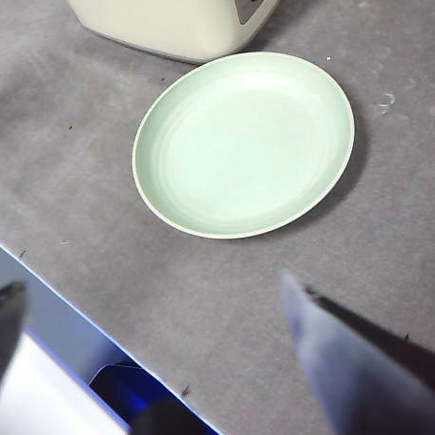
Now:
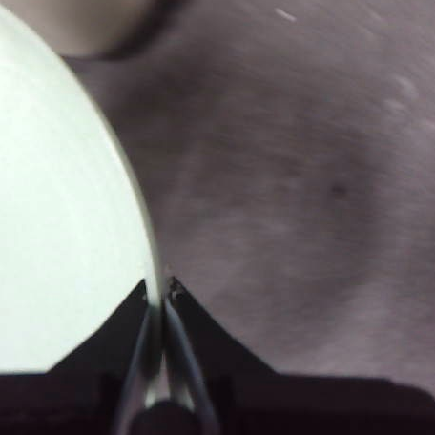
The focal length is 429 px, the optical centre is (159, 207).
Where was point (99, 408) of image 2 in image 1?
on the gripper
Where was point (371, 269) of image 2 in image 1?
[362, 183]
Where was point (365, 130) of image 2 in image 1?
[366, 116]
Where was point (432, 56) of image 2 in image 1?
[406, 85]
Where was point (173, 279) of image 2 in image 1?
on the gripper
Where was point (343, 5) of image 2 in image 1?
[361, 56]
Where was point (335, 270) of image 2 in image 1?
[341, 183]
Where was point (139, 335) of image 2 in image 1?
on the gripper
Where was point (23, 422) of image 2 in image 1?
on the gripper
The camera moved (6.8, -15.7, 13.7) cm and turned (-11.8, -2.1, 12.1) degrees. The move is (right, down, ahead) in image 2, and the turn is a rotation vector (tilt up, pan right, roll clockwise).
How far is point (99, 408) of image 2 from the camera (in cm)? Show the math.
Same point in image 1: it moves with the camera, so can't triangulate
Estimated depth ≈ 5.5 cm
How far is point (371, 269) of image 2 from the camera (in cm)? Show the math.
Same point in image 1: (362, 183)
Lens distortion: small
With the camera's turn undone = (362, 183) rotated by (11.8, 2.1, -12.1) degrees = (371, 44)
Parallax in y = 44 − 269 = -225 px
Pixels from centre = 44 − 207 = -163 px
Depth = (focal length × move down − pixels from centre × move ahead) / parallax = (429 × (-15.7) − (-163) × 13.7) / (-225) = (-6735.3 − (-2233.1)) / (-225) = -4502.2 / (-225) = 20.0 cm
